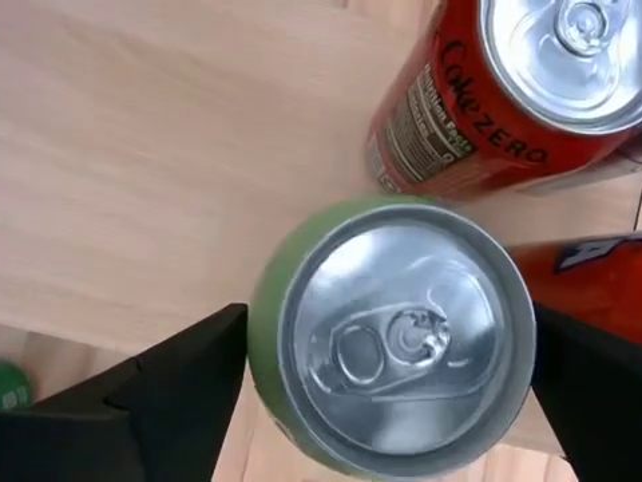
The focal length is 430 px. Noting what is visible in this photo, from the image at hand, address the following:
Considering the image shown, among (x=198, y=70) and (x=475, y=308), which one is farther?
(x=198, y=70)

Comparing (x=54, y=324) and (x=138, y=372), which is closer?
(x=138, y=372)

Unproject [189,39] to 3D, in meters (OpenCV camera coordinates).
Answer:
(-0.066, -0.102, 0.222)

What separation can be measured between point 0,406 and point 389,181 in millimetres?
290

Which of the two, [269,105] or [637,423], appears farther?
[269,105]

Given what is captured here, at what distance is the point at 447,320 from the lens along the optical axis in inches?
3.45

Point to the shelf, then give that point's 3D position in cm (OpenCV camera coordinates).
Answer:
(123, 161), at (-9.6, -3.9, 21.7)

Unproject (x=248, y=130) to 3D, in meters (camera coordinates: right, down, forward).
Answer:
(-0.037, -0.056, 0.222)

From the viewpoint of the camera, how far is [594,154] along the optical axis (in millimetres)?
116

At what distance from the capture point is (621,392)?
0.07 metres

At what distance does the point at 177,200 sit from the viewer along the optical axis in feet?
0.72

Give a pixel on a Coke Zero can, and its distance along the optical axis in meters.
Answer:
(524,81), 0.108 meters

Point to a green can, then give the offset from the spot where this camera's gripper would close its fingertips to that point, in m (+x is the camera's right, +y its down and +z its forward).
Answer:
(389, 336), offset (-0.003, 0.000, -0.021)

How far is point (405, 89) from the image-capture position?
15.4 cm

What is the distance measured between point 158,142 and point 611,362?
0.21m

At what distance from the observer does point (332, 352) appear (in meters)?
0.09

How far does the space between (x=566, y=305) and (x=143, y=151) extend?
197mm

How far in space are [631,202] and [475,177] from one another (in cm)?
14.7

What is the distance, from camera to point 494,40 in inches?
4.23

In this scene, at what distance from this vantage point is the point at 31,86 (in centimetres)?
21.6
